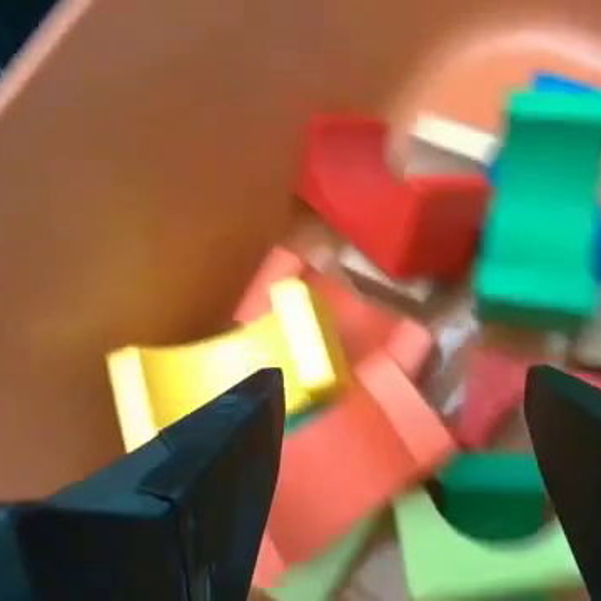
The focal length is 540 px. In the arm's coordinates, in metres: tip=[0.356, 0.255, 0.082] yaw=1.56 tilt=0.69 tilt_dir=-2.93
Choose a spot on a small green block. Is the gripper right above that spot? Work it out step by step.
Small green block: pixel (489, 481)
Spot straight below the gripper: (414, 414)
Error right in the picture ~ 0.017 m
Error up in the picture ~ -0.016 m
Picture right, in the arm's axes = (cos(yaw), sin(yaw)) = (cos(1.56), sin(1.56)) = (0.011, 1.000)
Picture up, in the arm's axes = (-sin(yaw), cos(yaw)) = (-1.000, 0.011)
Move = error right * picture right + error up * picture up = 0.017 * (0.011, 1.000) + (-0.016) * (-1.000, 0.011) = (0.016, 0.017) m
Goal = tip + move = (0.356, 0.255) + (0.016, 0.017) = (0.372, 0.272) m
Length of the move = sqrt(0.016**2 + 0.017**2) = 0.023 m
Lined up (within 0.02 m)? 0.023 >= 0.02, so no
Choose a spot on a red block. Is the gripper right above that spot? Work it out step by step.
Red block: pixel (411, 217)
Spot straight below the gripper: (414, 414)
Error right in the picture ~ 0.000 m
Error up in the picture ~ 0.053 m
Picture right, in the arm's axes = (cos(yaw), sin(yaw)) = (cos(1.56), sin(1.56)) = (0.011, 1.000)
Picture up, in the arm's axes = (-sin(yaw), cos(yaw)) = (-1.000, 0.011)
Move = error right * picture right + error up * picture up = 0.000 * (0.011, 1.000) + 0.053 * (-1.000, 0.011) = (-0.053, 0.001) m
Goal = tip + move = (0.356, 0.255) + (-0.053, 0.001) = (0.303, 0.256) m
Length of the move = sqrt((-0.053)**2 + 0.001**2) = 0.053 m
Lined up (within 0.02 m)? 0.053 >= 0.02, so no
